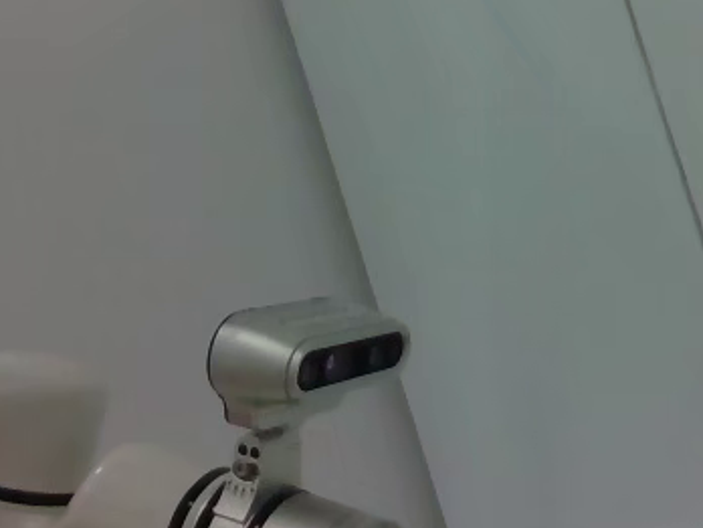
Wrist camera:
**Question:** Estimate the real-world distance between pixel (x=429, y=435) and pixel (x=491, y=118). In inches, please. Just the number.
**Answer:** 11.2

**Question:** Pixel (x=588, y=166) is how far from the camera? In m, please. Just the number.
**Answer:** 0.768

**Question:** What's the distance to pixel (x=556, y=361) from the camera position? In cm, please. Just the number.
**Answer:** 83.9

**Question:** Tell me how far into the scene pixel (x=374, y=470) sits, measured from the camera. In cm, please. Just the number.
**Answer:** 102.3

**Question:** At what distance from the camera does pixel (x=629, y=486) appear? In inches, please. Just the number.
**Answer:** 31.8

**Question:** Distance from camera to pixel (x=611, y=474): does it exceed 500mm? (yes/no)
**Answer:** yes

